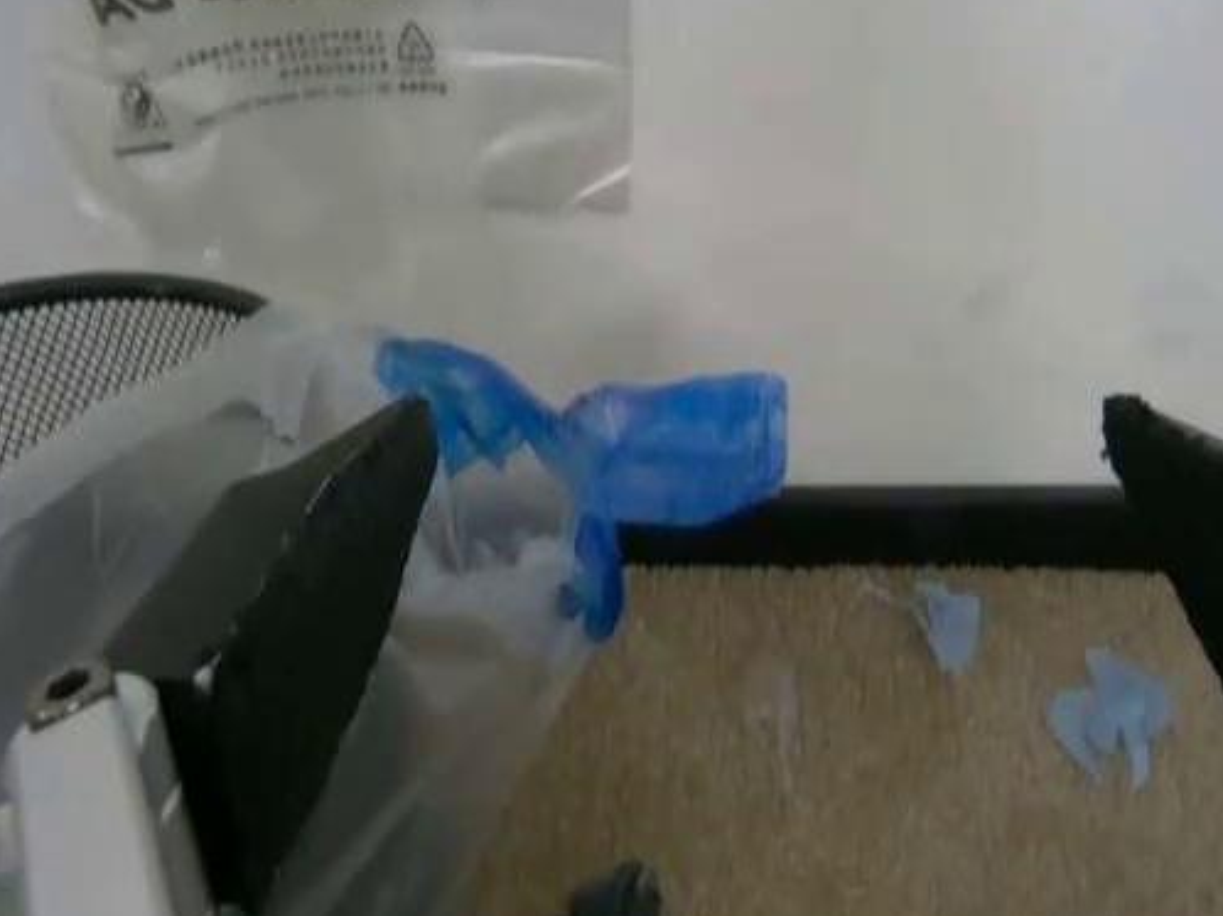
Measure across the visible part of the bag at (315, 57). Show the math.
Actual span ≈ 26.8 cm
Edge pixels: (52, 57), (627, 57)
Apparent span = 627 - 52 = 575 px
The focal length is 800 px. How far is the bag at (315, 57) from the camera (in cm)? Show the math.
Distance = focal length * actual span / apparent span = 800 * 26.8 / 575 = 37.3 cm
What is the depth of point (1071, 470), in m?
0.503
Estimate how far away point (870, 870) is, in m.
0.416
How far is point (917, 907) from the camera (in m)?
0.404
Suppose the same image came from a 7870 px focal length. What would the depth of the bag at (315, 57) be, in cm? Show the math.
Distance = focal length * actual span / apparent span = 7870 * 26.8 / 575 = 366.8 cm
